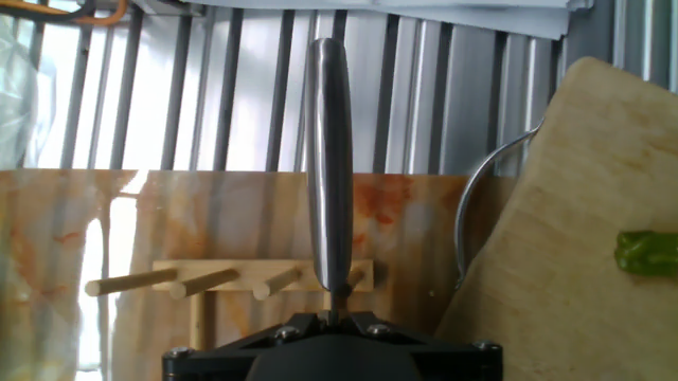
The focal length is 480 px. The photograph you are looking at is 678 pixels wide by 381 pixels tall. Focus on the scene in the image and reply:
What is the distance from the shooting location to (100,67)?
37.8 cm

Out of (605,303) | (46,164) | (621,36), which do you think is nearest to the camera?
(605,303)

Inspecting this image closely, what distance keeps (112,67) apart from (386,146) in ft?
0.732

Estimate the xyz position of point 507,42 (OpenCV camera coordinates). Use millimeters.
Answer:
(122, -106, 353)

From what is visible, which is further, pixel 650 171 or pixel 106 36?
pixel 106 36

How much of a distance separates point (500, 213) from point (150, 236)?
257 mm

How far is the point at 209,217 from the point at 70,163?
0.119m

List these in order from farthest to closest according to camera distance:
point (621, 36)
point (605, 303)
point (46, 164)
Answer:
point (46, 164), point (621, 36), point (605, 303)

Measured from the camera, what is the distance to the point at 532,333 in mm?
313

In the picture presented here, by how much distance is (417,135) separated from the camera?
13.84 inches

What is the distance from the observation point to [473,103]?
1.150ft

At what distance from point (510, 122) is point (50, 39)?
363 mm

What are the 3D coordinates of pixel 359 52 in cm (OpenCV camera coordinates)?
(1.3, -10.1, 36.2)

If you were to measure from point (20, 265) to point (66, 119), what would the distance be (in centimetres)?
11.7

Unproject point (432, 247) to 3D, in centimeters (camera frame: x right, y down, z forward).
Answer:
(6.4, 4.3, 34.1)

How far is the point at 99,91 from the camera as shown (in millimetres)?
376

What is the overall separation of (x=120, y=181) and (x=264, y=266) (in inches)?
5.17

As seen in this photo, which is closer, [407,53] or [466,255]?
[466,255]

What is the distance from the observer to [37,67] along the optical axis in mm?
381

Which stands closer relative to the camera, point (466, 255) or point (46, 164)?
point (466, 255)

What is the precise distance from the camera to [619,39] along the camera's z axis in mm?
346

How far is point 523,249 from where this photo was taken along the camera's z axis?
12.57 inches

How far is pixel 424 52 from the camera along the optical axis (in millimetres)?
357
